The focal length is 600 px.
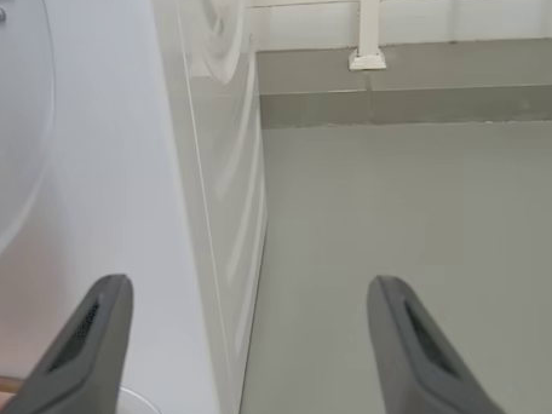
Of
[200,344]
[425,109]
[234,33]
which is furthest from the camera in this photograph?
[425,109]

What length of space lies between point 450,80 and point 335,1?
307mm

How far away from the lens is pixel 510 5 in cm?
132.6

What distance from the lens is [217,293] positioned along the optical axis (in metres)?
0.495

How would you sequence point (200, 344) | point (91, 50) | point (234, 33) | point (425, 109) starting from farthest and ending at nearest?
point (425, 109) → point (234, 33) → point (200, 344) → point (91, 50)

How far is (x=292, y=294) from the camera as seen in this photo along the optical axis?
0.790m

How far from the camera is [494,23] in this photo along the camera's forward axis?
1348 mm

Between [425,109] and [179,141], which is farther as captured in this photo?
[425,109]

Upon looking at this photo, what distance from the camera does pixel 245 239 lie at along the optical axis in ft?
2.207

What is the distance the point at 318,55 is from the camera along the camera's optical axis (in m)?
1.359

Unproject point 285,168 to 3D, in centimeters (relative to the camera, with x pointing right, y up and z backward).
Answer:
(1.1, 6.9, -109.7)

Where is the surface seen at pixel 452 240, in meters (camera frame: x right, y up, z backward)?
(0.248, -0.048, -0.876)

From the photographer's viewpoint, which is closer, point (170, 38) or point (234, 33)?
point (170, 38)

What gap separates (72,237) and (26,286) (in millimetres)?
67

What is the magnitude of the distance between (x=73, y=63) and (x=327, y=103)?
35.50 inches

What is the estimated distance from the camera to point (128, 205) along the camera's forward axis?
0.393 m

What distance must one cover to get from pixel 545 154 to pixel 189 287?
2.786ft

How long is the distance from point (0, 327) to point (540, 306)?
0.612m

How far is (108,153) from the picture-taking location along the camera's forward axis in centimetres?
37.3

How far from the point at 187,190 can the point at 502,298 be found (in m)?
0.513

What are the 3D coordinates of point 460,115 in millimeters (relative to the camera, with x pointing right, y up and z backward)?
(349, 175, -1191)

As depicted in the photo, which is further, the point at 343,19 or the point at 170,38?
the point at 343,19

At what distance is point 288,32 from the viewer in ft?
4.447
